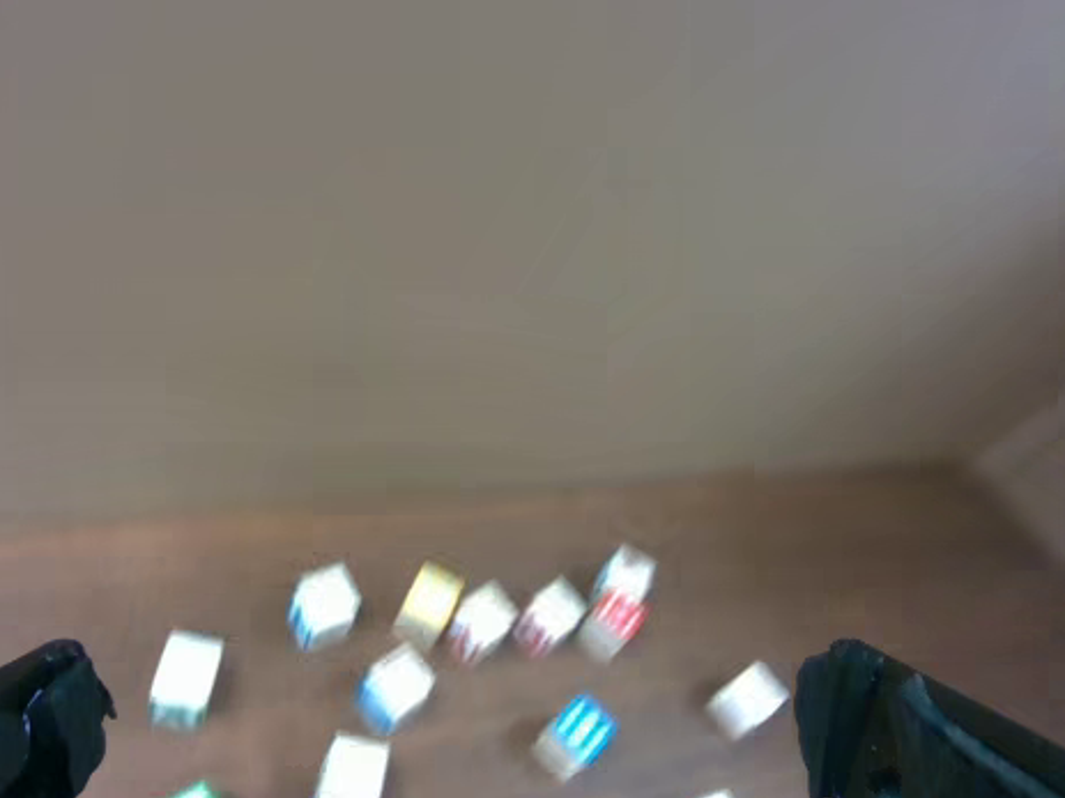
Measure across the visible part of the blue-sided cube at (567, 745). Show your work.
Physical size ≈ 5.1 cm
Opposite edges: (546, 767), (603, 710)
Apparent size = √((603 - 546)² + (767 - 710)²) = 81 px
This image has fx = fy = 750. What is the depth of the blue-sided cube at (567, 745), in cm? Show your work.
Depth = focal length · physical size / apparent size = 750 · 5.1 / 81 = 47.2 cm
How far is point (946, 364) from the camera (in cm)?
66.7
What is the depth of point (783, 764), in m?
0.51
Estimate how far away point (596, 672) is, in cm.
50.6
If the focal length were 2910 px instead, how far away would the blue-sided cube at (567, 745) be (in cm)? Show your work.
Depth = focal length · physical size / apparent size = 2910 · 5.1 / 81 = 183.2 cm
